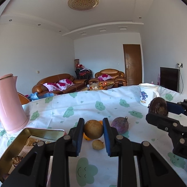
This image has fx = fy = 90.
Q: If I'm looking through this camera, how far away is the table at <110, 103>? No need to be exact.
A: 42 centimeters
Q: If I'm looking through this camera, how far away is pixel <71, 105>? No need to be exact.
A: 40 centimeters
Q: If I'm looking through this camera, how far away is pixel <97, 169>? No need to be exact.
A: 13 centimeters
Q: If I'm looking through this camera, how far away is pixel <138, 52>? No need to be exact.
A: 359 centimeters
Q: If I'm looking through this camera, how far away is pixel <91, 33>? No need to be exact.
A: 370 centimeters
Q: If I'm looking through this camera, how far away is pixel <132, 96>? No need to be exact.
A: 44 centimeters
